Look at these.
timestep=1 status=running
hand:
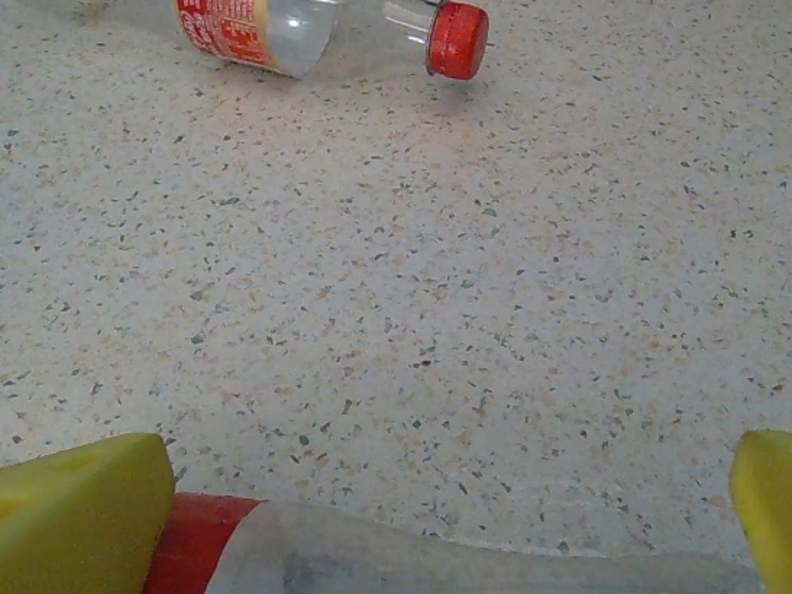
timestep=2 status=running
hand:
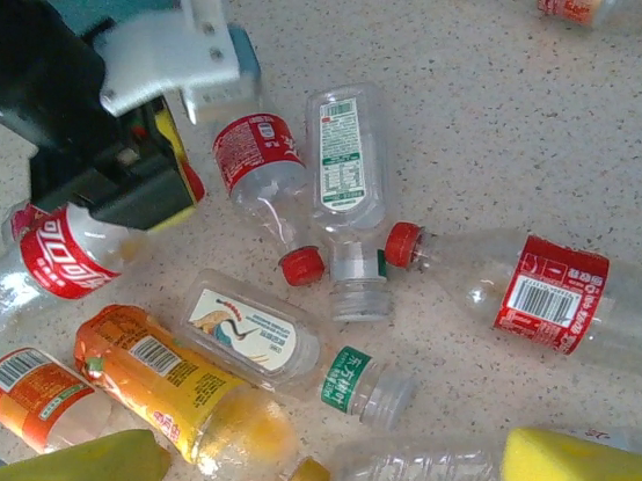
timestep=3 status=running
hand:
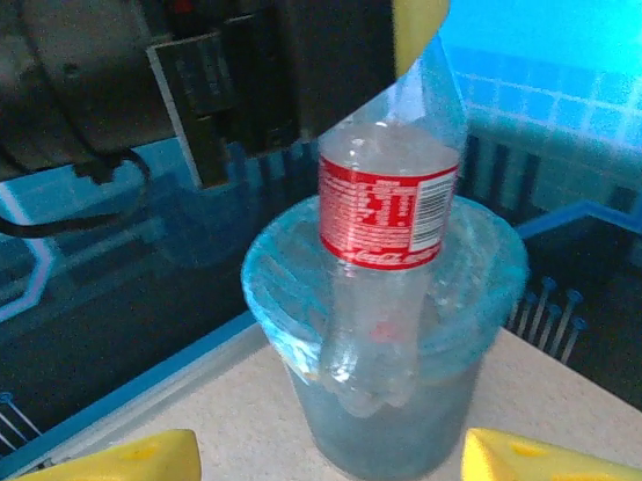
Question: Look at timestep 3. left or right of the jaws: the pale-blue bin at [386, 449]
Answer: Going by the photo, right.

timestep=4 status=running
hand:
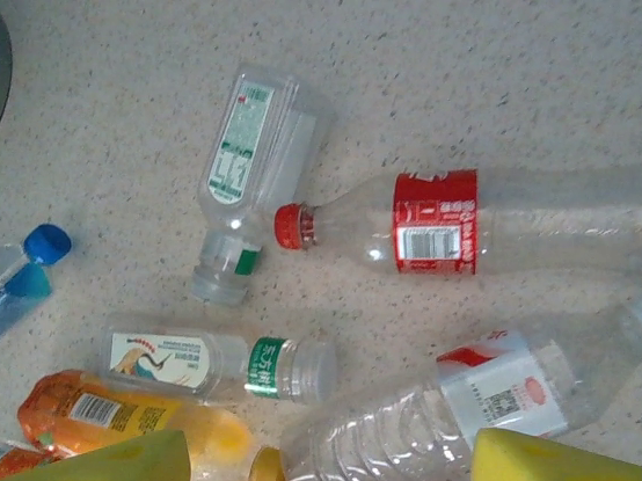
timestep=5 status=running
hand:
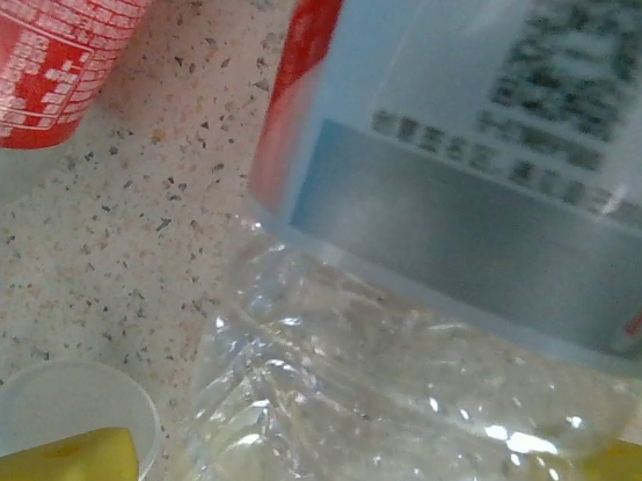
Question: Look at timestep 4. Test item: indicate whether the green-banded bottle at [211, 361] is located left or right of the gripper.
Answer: Going by the photo, left.

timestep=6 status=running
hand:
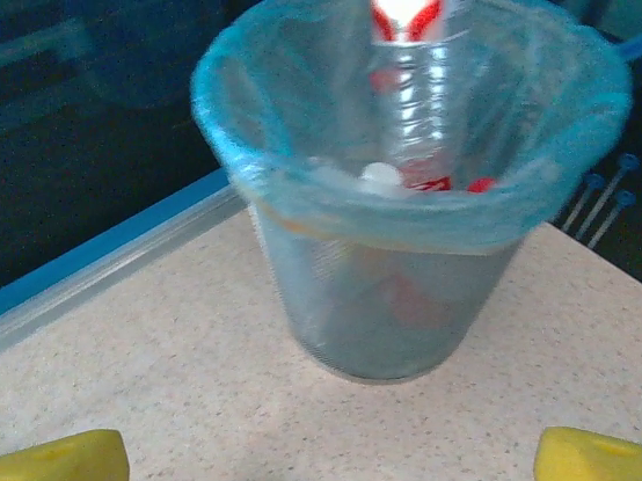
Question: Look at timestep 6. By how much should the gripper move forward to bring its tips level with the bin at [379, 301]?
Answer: Around 21.3 centimetres forward.

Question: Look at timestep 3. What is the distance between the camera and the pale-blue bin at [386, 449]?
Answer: Estimated at 49.1 centimetres.

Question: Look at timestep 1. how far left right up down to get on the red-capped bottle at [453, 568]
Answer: 0.2 centimetres right and 5.8 centimetres down, roughly.

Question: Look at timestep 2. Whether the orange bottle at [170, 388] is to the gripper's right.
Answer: no

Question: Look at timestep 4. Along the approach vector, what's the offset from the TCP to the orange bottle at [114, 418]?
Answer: About 16.7 centimetres.

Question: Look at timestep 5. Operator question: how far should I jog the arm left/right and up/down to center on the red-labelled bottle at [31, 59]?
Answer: Move 4.9 centimetres left and 7.2 centimetres up.

